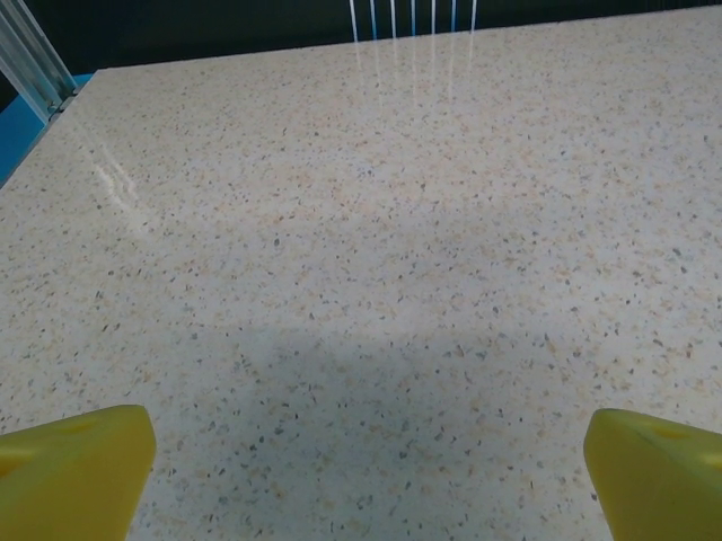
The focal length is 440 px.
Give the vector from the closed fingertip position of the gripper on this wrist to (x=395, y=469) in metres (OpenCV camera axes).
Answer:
(0.012, 0.044, 0.079)

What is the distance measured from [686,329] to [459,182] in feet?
0.46

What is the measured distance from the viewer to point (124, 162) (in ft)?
1.06

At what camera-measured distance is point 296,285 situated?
23.4 centimetres

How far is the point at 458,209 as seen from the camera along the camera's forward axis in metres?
0.26

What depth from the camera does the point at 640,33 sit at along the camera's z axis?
0.36 meters

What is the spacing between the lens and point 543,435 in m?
0.17

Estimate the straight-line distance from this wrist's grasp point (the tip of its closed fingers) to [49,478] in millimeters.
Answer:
56

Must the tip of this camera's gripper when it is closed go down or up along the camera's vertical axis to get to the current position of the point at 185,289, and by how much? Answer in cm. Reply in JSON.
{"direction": "up", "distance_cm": 2.4}

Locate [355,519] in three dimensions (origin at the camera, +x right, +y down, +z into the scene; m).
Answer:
(-0.002, 0.093, 0.163)

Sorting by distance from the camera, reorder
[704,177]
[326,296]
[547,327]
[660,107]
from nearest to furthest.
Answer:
[547,327] → [326,296] → [704,177] → [660,107]

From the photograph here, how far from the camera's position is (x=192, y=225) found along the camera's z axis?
10.74 inches

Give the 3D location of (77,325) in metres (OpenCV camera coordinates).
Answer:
(-0.153, 0.030, 0.235)

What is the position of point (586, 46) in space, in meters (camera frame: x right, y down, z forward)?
(0.184, -0.182, 0.354)

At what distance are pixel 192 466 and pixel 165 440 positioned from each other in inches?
0.73

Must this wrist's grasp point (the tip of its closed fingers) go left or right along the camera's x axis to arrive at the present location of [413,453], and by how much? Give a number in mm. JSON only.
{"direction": "right", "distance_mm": 20}

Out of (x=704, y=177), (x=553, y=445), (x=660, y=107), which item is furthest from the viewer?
(x=660, y=107)

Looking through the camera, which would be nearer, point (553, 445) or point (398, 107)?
point (553, 445)

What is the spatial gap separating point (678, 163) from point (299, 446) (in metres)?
0.27

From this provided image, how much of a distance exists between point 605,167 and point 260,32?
0.34 metres

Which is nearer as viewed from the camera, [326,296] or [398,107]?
[326,296]

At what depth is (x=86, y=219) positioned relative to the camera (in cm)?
28.9

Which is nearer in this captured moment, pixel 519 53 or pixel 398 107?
pixel 398 107

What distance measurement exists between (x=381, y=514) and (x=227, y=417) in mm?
78

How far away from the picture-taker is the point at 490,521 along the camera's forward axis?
15.7cm

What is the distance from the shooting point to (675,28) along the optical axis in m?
0.36

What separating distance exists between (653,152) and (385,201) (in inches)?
6.63
